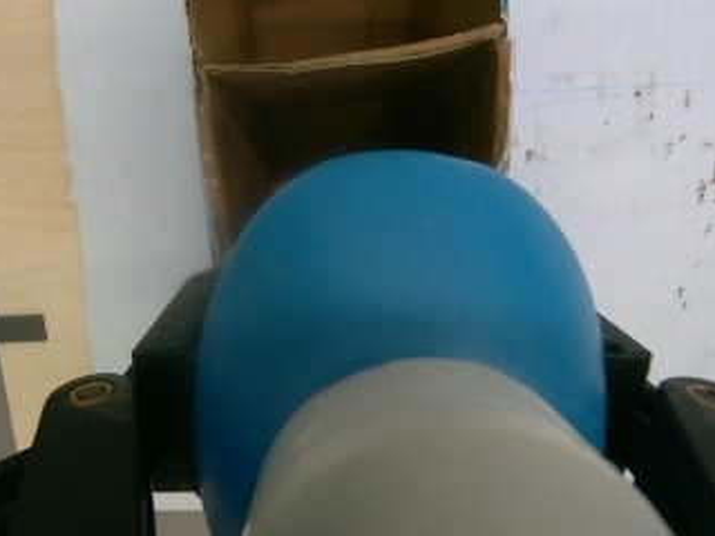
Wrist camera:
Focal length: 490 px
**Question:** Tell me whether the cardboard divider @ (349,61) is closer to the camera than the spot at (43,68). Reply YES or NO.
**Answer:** YES

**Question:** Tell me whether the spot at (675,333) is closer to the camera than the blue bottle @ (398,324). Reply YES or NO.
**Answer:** NO

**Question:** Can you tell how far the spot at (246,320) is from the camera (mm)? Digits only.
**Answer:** 72

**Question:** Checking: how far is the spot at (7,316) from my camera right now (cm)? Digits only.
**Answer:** 34.5

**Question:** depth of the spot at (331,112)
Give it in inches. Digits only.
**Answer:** 12.1

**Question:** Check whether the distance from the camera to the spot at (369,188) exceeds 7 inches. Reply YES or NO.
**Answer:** NO

